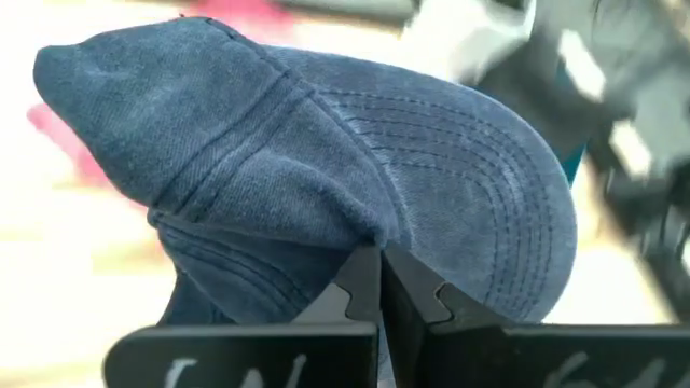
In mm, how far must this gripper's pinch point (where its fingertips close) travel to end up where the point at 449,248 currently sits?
33

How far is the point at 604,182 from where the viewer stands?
1.941 feet

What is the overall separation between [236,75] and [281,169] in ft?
0.125

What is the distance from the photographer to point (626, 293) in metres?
0.511

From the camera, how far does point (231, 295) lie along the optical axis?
0.382 feet

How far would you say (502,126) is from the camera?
13.3 centimetres

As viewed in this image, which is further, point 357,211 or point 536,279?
point 536,279

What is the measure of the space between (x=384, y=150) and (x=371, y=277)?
2.42 inches

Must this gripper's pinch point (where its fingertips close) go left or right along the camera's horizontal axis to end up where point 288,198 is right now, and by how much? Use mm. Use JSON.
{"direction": "left", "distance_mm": 28}

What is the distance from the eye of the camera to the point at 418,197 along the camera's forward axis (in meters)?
0.127

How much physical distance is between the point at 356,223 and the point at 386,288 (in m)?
0.024

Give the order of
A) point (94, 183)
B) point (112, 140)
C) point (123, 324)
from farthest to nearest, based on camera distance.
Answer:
point (94, 183), point (123, 324), point (112, 140)

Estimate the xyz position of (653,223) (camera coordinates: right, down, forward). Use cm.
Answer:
(48.4, 4.1, 54.5)

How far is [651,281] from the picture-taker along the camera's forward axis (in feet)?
1.778

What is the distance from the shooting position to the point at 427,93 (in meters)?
0.131

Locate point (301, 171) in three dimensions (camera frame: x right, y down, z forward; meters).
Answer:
(-0.014, -0.008, 0.108)

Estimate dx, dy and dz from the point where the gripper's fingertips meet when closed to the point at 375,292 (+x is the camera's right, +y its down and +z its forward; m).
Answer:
(-0.004, 0.000, -0.038)

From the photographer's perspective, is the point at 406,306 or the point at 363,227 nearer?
the point at 406,306

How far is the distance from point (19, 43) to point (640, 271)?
84.2 centimetres

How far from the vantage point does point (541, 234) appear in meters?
0.133

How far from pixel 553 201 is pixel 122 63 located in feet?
0.536

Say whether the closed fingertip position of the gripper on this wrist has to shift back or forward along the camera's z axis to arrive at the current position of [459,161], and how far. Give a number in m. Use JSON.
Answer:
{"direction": "forward", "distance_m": 0.021}

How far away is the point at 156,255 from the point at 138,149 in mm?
233

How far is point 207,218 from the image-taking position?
0.104m

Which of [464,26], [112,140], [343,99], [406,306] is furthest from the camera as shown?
[464,26]

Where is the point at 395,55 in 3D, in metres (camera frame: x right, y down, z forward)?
(0.071, -0.213, 0.521)

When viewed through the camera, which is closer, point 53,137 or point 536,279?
point 536,279
